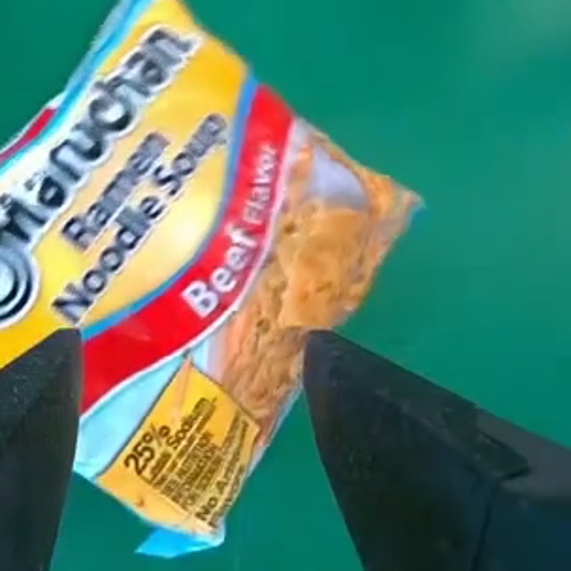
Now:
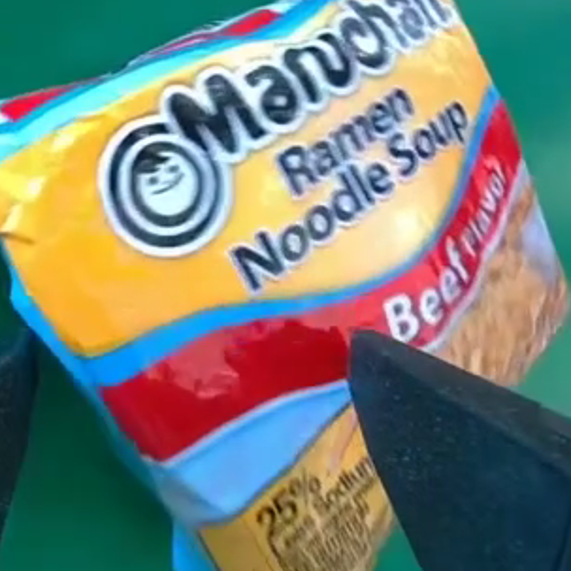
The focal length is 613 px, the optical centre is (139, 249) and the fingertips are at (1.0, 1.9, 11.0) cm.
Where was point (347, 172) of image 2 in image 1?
[121, 215]
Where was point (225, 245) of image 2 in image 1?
[45, 302]
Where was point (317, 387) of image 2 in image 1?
[145, 369]
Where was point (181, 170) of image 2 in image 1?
out of view
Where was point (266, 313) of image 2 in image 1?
[91, 334]
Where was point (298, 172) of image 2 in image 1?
[81, 234]
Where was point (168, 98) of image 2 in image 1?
out of view
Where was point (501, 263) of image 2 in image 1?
[291, 218]
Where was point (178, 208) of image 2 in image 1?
[5, 293]
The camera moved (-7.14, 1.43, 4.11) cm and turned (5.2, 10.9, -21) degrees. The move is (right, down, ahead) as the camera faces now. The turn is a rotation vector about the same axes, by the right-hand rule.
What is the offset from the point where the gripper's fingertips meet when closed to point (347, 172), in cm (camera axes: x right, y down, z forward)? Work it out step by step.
Match in image 1: (121, 215)
Lens distortion: small
Without the rotation = (121, 215) rotated by (-5.2, -10.9, 21) degrees = (8, 244)
Parallax in x = 8 - 347 = -339 px
Pixels from centre = 8 - 139 = -131 px
Depth = (focal length * move right - pixels from centre * move ahead) / parallax = (613 * (-7.14) - (-131) * 4.11) / (-339) = (-4376.82 - (-538.41)) / (-339) = -3838.41 / (-339) = 11.3 cm
Right of the camera = (x - centre x) * depth / focal length = (347 - 139) * 11.3 / 613 = 3.8 cm
Down from the camera = (y - centre y) * depth / focal length = (172 - 249) * 11.3 / 613 = -1.4 cm
Offset = (right, down, depth) - fingertips = (3.8, -1.4, 11.3) - (1.0, 1.9, 11.0) = (2.8, -3.3, 0.3) cm
Between the fingers? no
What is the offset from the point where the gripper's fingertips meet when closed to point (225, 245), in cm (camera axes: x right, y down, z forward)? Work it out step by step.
Match in image 1: (45, 302)
Lens distortion: small
Without the rotation = (45, 302) rotated by (-5.2, -10.9, 21) degrees = (-103, 300)
Parallax in x = -103 - 225 = -328 px
Pixels from centre = -103 - 139 = -242 px
Depth = (focal length * move right - pixels from centre * move ahead) / parallax = (613 * (-7.14) - (-242) * 4.11) / (-328) = (-4376.82 - (-994.62)) / (-328) = -3382.2 / (-328) = 10.3 cm
Right of the camera = (x - centre x) * depth / focal length = (225 - 139) * 10.3 / 613 = 1.4 cm
Down from the camera = (y - centre y) * depth / focal length = (245 - 249) * 10.3 / 613 = -0.1 cm
Offset = (right, down, depth) - fingertips = (1.4, -0.1, 10.3) - (1.0, 1.9, 11.0) = (0.4, -2.0, -0.7) cm
Between the fingers? no
